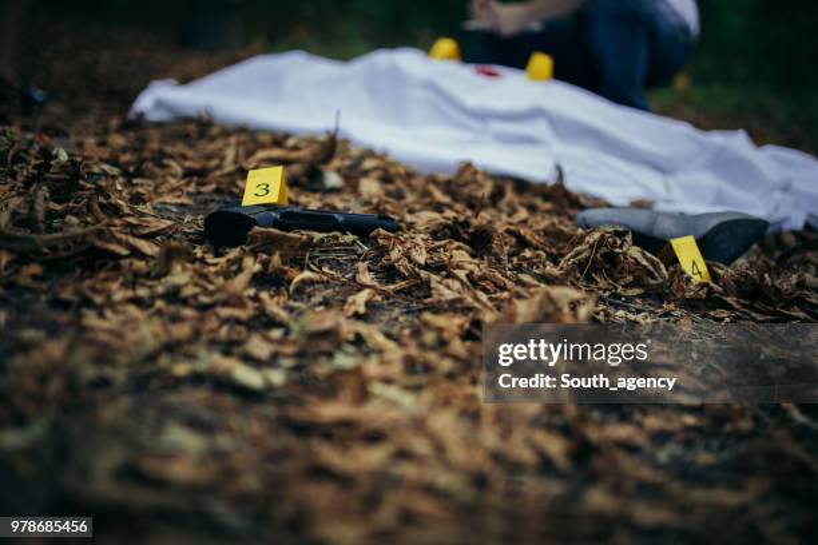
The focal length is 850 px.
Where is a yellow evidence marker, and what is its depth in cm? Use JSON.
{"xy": [687, 258], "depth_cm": 95.3}
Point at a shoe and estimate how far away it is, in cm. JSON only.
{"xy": [675, 225], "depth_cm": 100.6}
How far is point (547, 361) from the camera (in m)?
0.73
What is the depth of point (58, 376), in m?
0.63
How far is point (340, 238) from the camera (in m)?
0.91
